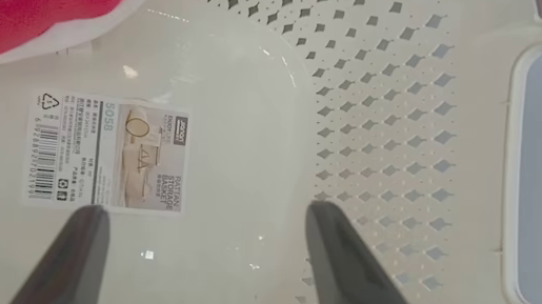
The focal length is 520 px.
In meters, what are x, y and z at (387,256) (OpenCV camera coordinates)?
(0.050, 0.045, 0.231)

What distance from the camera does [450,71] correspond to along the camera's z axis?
8.63 inches

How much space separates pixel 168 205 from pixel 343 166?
9.5cm

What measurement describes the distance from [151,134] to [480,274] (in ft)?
0.556

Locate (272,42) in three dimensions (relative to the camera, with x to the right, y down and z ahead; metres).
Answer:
(0.001, -0.062, 0.293)

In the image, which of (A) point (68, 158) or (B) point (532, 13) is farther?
(A) point (68, 158)

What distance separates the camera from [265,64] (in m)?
0.300

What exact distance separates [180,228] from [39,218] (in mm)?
74

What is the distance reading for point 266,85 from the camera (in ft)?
0.996

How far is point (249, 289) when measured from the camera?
0.898ft

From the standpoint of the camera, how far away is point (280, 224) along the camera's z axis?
0.289 meters

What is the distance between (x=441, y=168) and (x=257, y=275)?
11.4 centimetres

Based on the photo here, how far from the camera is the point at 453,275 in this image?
0.677ft

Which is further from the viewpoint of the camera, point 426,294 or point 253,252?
point 253,252

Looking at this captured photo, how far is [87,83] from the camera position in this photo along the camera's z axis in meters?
0.260

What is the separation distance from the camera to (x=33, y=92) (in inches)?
9.73

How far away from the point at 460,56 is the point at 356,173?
7.3cm

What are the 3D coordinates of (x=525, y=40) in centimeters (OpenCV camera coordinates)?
(9.3, -4.1, 19.7)

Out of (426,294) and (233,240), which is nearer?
(426,294)

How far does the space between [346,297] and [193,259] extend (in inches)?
8.24

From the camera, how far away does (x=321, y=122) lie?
28.0 cm
